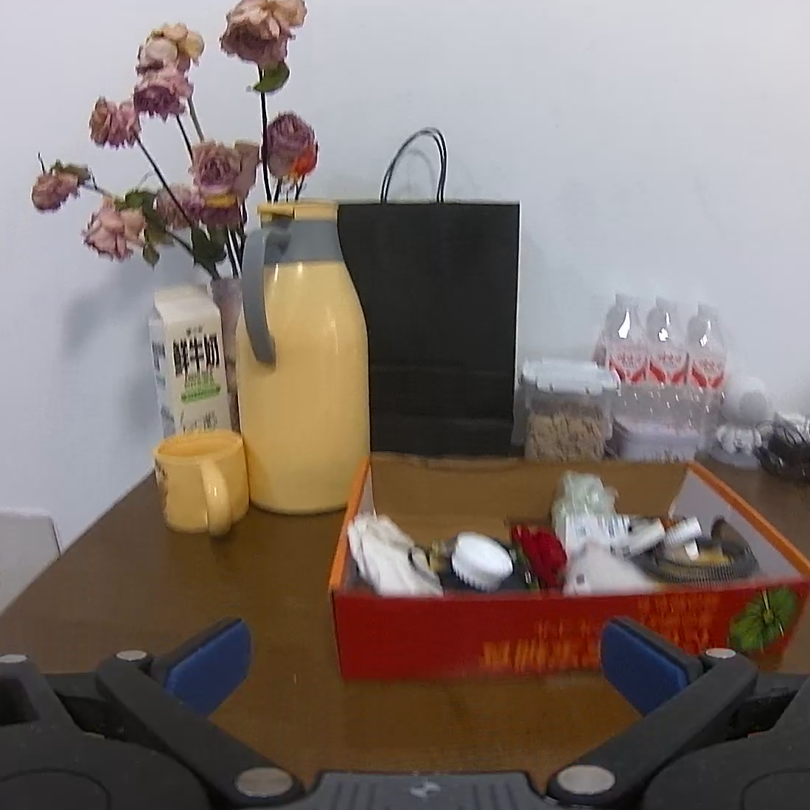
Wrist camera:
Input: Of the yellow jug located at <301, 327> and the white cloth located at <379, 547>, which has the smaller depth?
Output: the white cloth
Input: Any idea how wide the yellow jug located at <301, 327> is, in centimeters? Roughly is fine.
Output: 13 centimeters
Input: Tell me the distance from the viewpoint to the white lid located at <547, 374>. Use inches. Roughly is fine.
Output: 26 inches
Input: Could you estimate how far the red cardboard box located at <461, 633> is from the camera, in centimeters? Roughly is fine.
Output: 32 centimeters
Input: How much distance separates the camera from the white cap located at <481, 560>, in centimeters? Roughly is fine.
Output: 37 centimeters
